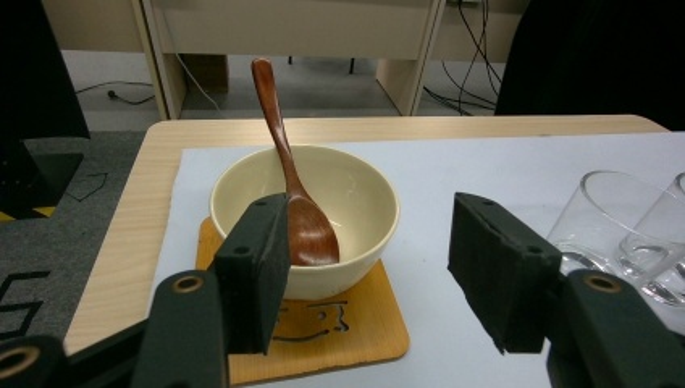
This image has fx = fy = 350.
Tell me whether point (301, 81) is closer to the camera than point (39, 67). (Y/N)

N.

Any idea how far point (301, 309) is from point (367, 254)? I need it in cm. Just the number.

7.5

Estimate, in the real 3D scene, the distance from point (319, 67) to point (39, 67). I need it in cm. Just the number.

159.3

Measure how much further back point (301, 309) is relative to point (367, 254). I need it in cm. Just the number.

4.4

